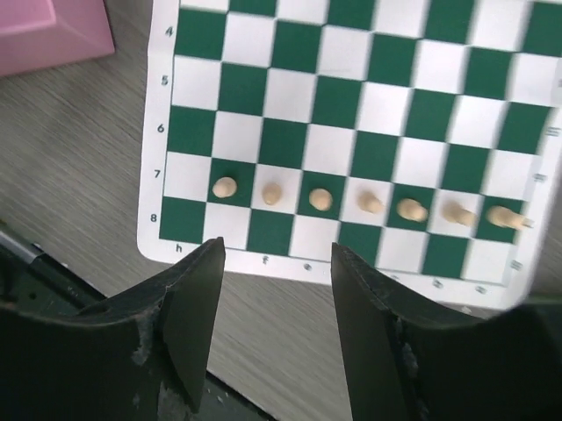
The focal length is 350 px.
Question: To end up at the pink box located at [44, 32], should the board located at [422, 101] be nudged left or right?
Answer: left

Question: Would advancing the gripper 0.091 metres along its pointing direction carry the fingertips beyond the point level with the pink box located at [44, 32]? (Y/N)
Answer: N

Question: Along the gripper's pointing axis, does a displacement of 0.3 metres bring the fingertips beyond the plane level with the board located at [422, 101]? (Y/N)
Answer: Y

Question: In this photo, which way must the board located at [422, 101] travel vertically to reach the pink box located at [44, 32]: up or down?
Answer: up

